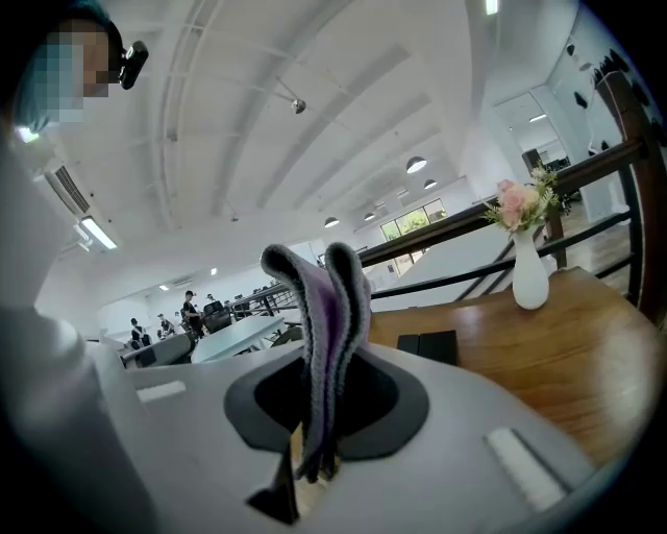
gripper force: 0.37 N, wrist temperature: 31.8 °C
As seen in the photo, which lies farther from the camera: the spot at 261,126 or the spot at 340,123? the spot at 340,123
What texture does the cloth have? It looks fuzzy, like a soft towel.
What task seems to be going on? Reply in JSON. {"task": "handling a folded cloth, possibly to wipe the table"}
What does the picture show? A fisheye view of a gripper holding a folded grey and purple cloth beside a wooden table with a vase of flowers, in a large white room with people in the background.
Please tell me the depth of the spot at 300,359 as seen from the camera. Measure in meters. around 0.08 m
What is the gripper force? 0.37 N
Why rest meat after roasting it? Resting lets the juices settle back through the meat, so less runs out when it is cut.
What's the camera depth reading for the point at pixel 426,344, in meters? around 0.29 m
